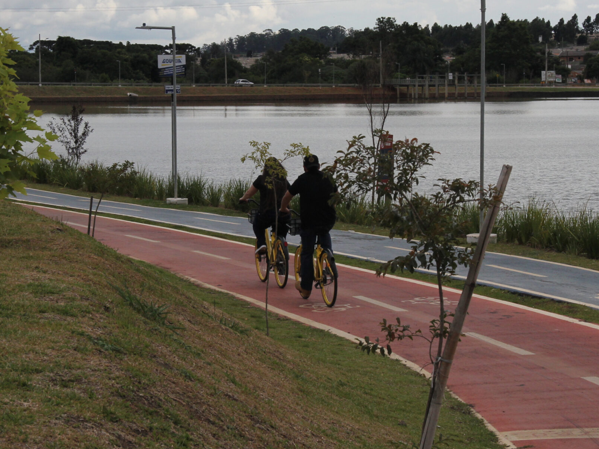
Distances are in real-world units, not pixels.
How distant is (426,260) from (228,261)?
11.7m

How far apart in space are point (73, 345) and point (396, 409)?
12.8 feet

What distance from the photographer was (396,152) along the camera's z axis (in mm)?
6052

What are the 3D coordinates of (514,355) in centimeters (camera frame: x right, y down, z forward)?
(258, 158, 1100)

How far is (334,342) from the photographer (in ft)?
36.8

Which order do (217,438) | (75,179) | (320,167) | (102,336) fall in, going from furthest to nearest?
(75,179) → (320,167) → (102,336) → (217,438)

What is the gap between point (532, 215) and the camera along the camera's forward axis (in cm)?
2172

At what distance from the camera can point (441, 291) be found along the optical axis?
18.9 feet

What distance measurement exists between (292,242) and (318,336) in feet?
29.8

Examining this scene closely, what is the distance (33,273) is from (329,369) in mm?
3427

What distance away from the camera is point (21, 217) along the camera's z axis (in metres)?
11.4

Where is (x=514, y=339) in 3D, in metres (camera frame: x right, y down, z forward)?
(2.77, 1.49, 11.78)

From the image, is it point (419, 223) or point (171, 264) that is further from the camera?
point (171, 264)

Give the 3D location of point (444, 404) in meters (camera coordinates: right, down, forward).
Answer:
(1.43, 1.79, 9.01)

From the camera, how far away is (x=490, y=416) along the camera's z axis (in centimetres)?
870

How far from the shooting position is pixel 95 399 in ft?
15.9

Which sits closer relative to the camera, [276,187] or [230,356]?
[230,356]

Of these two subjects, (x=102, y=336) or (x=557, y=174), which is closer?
(x=102, y=336)

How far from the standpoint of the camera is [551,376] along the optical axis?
32.9 feet

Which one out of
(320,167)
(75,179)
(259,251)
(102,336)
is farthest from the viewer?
(75,179)

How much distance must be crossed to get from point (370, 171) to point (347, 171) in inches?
11.8

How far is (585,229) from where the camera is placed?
20.2 metres

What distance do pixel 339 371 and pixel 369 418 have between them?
1.76m
